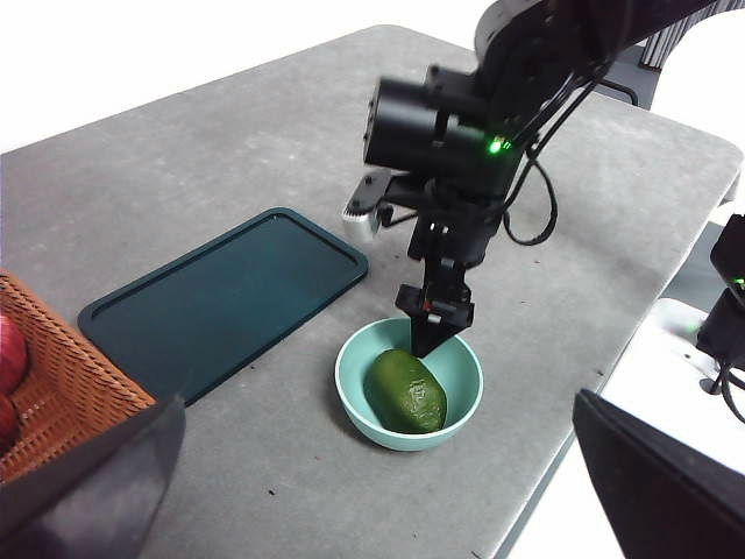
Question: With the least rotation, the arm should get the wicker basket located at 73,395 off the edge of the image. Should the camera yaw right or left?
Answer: right

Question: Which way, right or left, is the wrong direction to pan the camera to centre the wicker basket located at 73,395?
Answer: right

